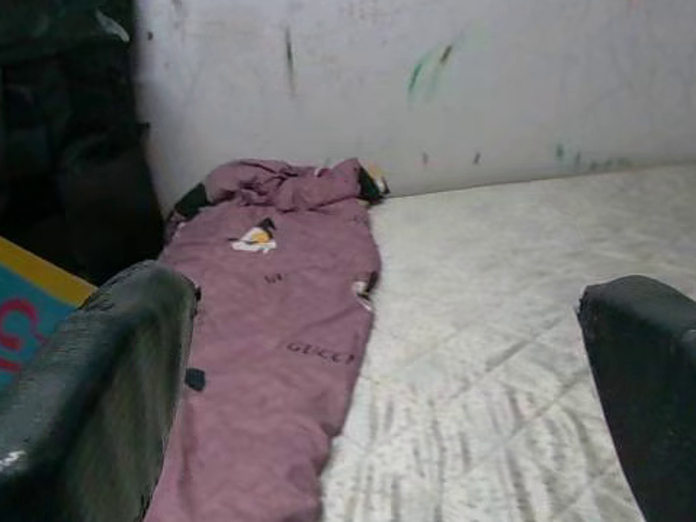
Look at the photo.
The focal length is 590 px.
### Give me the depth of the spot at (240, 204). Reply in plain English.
Depth: 52.7 in.

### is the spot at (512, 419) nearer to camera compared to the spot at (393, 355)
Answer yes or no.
yes

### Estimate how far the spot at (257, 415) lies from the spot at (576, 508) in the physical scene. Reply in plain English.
~13.9 in

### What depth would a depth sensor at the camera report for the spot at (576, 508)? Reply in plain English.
20.8 in, roughly.

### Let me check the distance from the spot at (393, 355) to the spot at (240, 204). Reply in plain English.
That's roughly 26.3 in.

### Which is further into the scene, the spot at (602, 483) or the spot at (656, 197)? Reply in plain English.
It's the spot at (656, 197).

